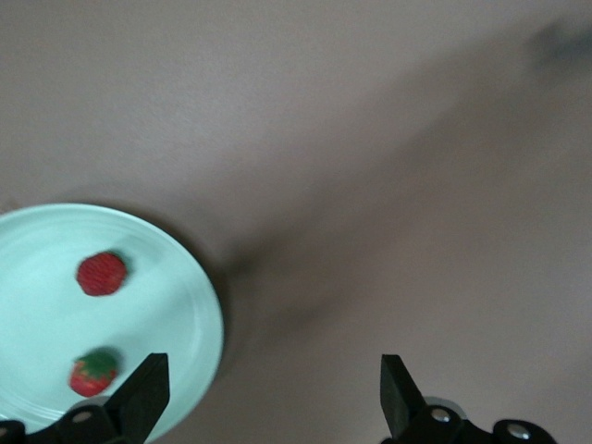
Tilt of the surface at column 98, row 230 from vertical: 69 degrees
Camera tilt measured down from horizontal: 75 degrees
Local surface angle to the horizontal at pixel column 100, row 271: 25 degrees
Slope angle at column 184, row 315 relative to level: 6 degrees
